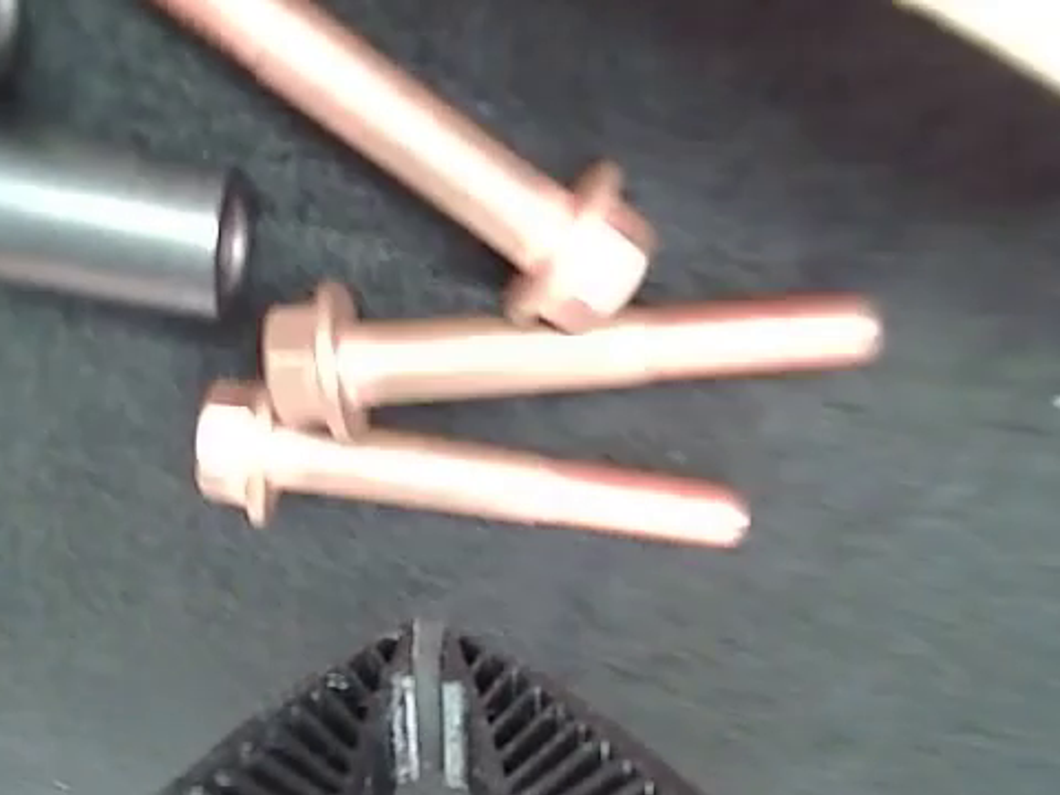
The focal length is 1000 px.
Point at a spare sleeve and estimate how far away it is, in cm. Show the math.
Location: (62, 217)
Endpoints: (57, 290), (86, 147)
Span in pixels = sqrt((86 - 57)**2 + (290 - 147)**2) = 146 px
True span ~ 1.9 cm
Depth = focal length * true span / span in pixels = 1000 * 1.9 / 146 = 13.0 cm
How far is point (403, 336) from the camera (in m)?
0.131
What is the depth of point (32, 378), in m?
0.150
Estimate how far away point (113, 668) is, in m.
0.183
